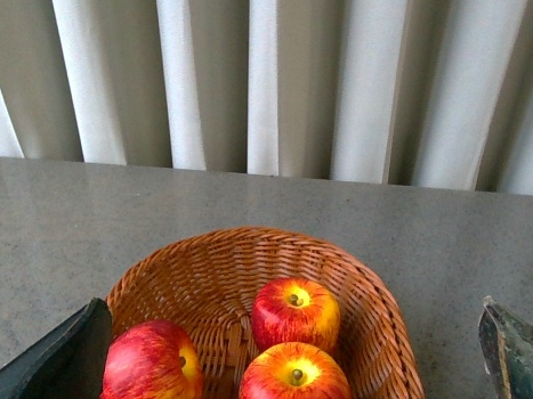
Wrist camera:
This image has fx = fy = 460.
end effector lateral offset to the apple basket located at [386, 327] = 93 millimetres right
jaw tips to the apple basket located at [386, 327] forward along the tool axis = 174 millimetres
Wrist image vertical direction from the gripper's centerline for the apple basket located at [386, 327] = down
